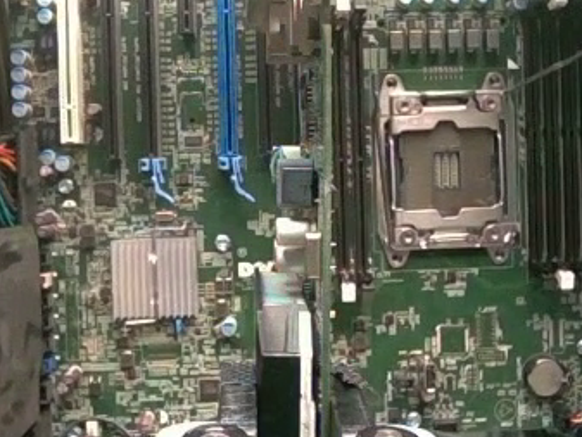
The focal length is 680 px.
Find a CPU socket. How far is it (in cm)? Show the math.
Location: (444, 161)
Edge pixels: (443, 92), (448, 249)
Span in the image = sqrt((448 - 443)^2 + (249 - 92)^2) = 157 px
Physical span ≈ 8.4 cm
Depth = focal length * physical span / span in the image = 680 * 8.4 / 157 = 36.4 cm
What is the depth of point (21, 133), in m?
0.341
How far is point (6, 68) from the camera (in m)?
0.356
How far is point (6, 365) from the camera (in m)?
0.290
